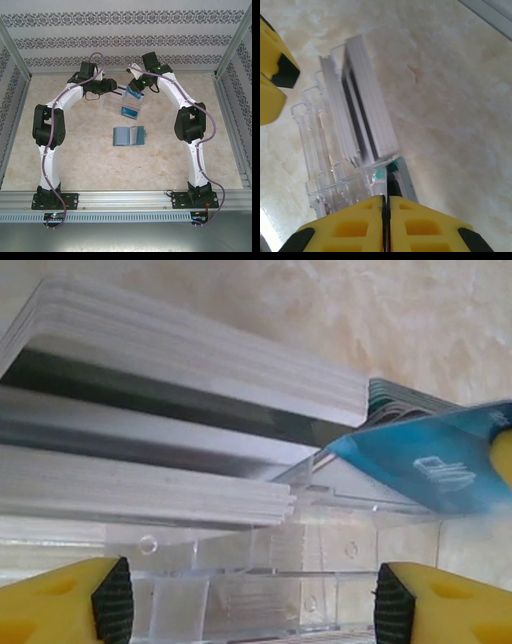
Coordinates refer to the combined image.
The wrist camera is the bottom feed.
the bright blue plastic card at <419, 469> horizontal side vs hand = right
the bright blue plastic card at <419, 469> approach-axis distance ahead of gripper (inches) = 2.7
